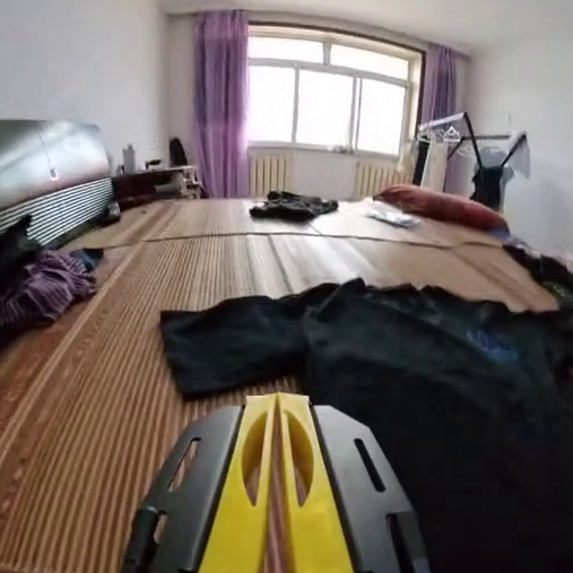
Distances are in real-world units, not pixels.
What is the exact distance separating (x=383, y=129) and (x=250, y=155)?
76.64 inches

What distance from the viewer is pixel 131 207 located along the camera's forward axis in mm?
2312

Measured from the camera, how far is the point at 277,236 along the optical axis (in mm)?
1295

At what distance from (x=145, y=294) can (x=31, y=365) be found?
348mm

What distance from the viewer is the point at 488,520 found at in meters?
0.271

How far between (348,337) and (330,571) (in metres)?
0.590

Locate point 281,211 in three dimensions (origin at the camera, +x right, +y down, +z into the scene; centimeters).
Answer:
(-2.0, -37.3, 161.2)

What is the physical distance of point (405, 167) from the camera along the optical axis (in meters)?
4.343

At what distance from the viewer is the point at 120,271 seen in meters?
0.971

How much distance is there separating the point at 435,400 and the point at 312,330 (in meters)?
0.275

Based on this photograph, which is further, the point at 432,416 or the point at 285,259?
the point at 285,259

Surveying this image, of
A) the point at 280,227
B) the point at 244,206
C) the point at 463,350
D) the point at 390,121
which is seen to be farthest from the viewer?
the point at 390,121

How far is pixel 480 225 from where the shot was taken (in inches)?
73.06

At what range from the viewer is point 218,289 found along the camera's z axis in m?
0.826

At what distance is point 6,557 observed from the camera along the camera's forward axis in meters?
0.176

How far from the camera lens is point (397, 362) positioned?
1.810ft

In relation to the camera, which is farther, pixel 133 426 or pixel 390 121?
pixel 390 121

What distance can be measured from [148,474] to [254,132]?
16.014ft

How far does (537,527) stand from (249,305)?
679 mm

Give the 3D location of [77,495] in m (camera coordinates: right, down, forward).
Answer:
(-0.263, 0.235, 0.276)

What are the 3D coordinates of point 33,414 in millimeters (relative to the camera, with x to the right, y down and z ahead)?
(-425, 176, 395)

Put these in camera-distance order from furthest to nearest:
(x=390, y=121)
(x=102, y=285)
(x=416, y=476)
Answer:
(x=390, y=121) > (x=102, y=285) > (x=416, y=476)

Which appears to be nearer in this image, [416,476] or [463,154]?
[416,476]
